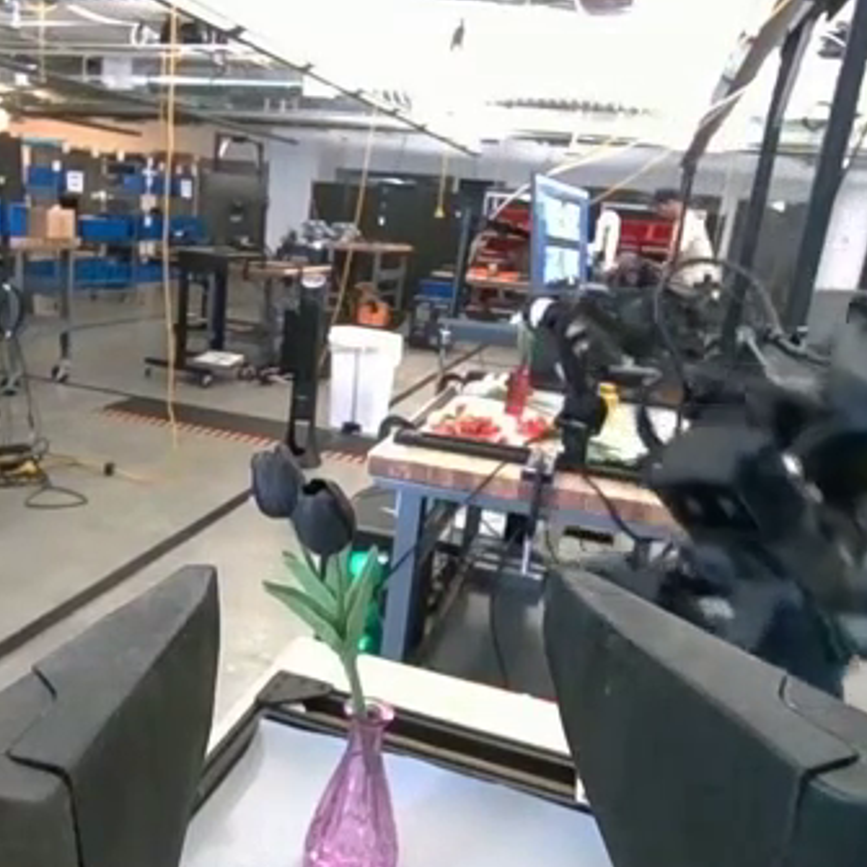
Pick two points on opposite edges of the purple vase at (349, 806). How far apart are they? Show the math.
True size ≈ 5.1 cm
Edge pixels: (319, 806), (392, 806)
Size in pixels = 392 − 319 = 73 px
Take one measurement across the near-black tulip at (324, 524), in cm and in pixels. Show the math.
True size ≈ 4.2 cm
Edge pixels: (324, 482), (324, 555)
Size in pixels = 555 − 482 = 73 px
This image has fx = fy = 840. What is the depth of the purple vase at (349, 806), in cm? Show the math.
Depth = focal length × true size ÷ size in pixels = 840 × 5.1 ÷ 73 = 58.7 cm
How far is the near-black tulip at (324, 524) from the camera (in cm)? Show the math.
Depth = focal length × true size ÷ size in pixels = 840 × 4.2 ÷ 73 = 48.3 cm
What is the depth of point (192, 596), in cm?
9.2
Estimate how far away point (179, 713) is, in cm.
8.3
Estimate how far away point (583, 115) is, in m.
5.09
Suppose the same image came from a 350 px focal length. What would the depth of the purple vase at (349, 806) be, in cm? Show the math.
Depth = focal length × true size ÷ size in pixels = 350 × 5.1 ÷ 73 = 24.5 cm
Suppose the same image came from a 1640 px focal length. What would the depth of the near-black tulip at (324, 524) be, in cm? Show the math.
Depth = focal length × true size ÷ size in pixels = 1640 × 4.2 ÷ 73 = 94.4 cm
